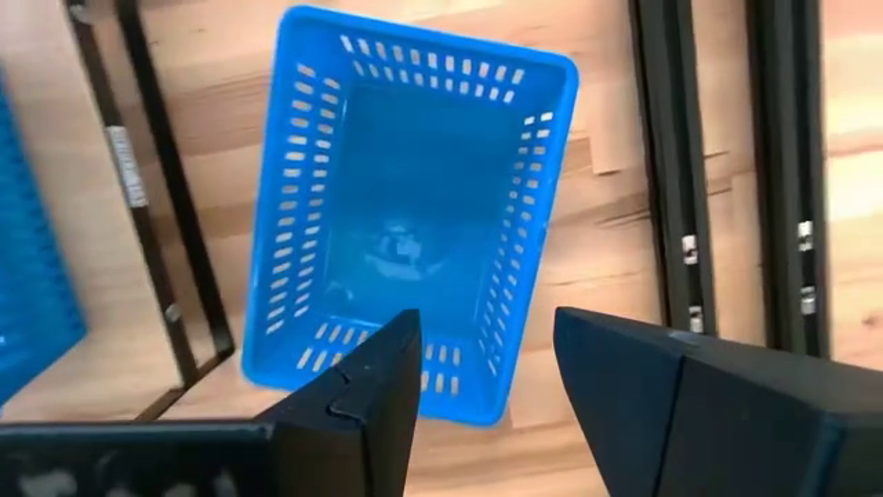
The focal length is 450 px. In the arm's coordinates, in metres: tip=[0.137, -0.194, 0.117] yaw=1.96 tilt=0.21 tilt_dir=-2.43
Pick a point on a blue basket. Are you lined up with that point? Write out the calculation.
Blue basket: at (418, 119)
Where the gripper would land: (485, 243)
Offset right in the image ≈ -0.035 m
Offset up in the image ≈ 0.066 m
Image right, in the arm's axes = (cos(yaw), sin(yaw)) = (cos(1.96), sin(1.96)) = (-0.379, 0.925)
Image up, in the arm's axes = (-sin(yaw), cos(yaw)) = (-0.925, -0.379)
Move = offset right · image right + offset up · image up = -0.035 · (-0.379, 0.925) + 0.066 · (-0.925, -0.379) = (-0.048, -0.057) m
New position = tip + move = (0.137, -0.194) + (-0.048, -0.057) = (0.089, -0.251) m
Distance to move = √((-0.048)² + (-0.057)²) = 0.075 m
Lined up (within 0.02 m)? 0.075 ≥ 0.02, so no
